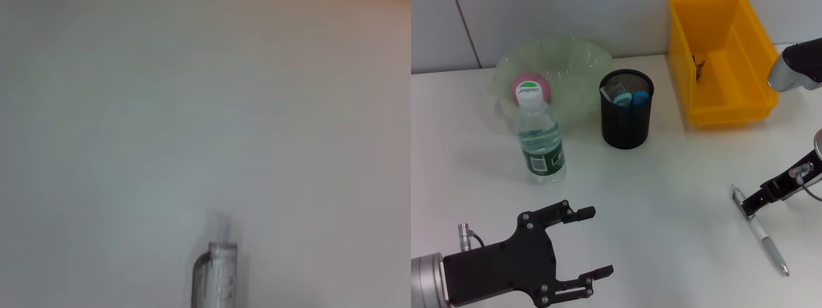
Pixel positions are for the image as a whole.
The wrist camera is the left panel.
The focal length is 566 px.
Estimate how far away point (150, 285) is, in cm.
21.8
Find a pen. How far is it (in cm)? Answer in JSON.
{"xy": [214, 289], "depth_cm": 20.8}
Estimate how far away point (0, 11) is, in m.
0.253
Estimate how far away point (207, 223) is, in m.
0.221
